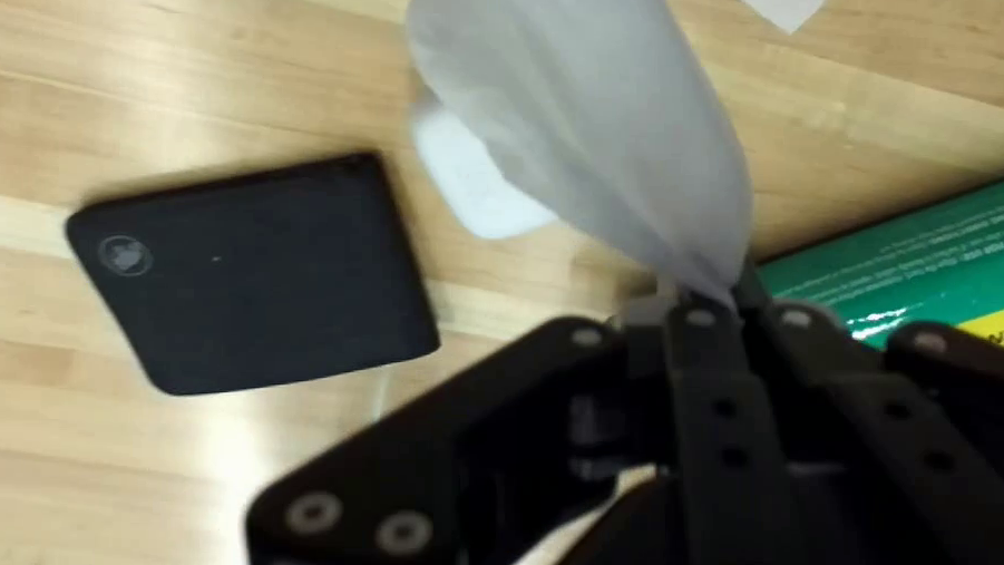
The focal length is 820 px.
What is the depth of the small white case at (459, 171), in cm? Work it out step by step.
Physical span ≈ 5.4 cm
Edge pixels: (411, 124), (523, 233)
Span in pixels = √((523 − 411)² + (233 − 124)²) = 156 px
Distance from the camera = focal length × physical span ÷ span in pixels = 820 × 5.4 ÷ 156 = 28.4 cm
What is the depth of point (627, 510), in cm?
9.1
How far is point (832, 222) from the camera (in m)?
0.319
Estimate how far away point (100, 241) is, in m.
0.293
